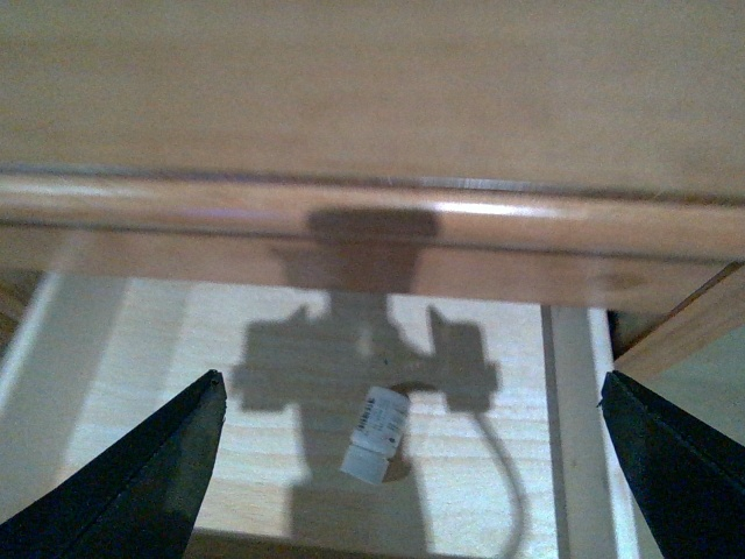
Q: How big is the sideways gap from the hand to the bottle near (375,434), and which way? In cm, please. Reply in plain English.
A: From here, 0.7 centimeters left.
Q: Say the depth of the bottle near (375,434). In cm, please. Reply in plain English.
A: 30.5 centimeters from the camera.
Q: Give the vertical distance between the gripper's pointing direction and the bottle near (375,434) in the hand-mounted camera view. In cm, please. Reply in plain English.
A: Move 16.8 centimeters down.
